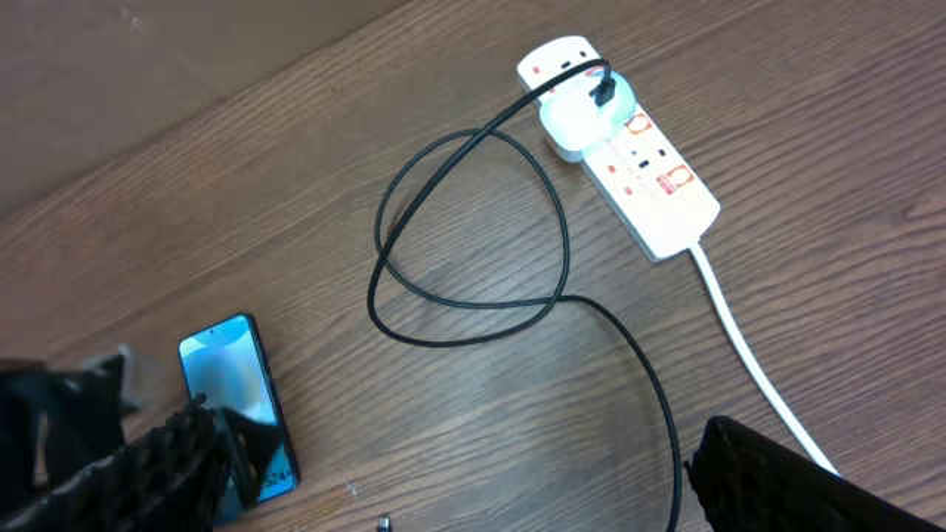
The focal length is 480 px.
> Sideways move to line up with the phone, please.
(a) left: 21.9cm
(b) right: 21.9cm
a
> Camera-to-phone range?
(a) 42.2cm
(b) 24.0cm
a
